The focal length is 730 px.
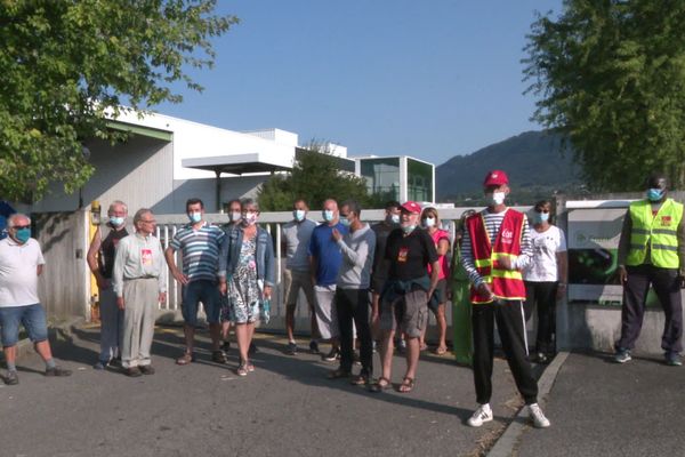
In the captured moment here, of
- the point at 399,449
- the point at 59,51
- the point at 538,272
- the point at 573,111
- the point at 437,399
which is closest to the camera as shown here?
the point at 399,449

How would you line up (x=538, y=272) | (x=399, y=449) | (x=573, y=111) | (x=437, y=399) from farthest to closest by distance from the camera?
(x=573, y=111) > (x=538, y=272) > (x=437, y=399) > (x=399, y=449)

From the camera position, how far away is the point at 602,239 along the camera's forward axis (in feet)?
28.7

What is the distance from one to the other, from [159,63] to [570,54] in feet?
42.5

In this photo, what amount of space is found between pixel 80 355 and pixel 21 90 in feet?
11.9

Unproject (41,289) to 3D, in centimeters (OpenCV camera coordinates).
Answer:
(-529, 107, 1288)

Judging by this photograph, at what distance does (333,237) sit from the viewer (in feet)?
26.0

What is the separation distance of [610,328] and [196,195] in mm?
27855

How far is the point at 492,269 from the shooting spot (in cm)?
606

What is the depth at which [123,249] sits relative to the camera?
27.3 ft

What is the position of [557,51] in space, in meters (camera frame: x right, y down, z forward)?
(6.16, -5.05, 20.97)

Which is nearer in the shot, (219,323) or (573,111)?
(219,323)

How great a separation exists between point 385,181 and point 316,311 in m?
37.6

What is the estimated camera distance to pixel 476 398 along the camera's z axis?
6.47m

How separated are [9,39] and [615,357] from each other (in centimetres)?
871

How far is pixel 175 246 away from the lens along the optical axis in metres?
8.95

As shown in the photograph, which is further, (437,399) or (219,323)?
(219,323)

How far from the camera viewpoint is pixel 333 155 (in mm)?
28812

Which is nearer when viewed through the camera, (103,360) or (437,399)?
(437,399)

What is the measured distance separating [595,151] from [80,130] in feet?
47.8

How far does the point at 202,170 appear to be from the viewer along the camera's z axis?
35.2m

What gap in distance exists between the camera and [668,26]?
18984 mm

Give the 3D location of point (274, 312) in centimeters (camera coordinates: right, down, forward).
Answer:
(-103, 127, 1112)
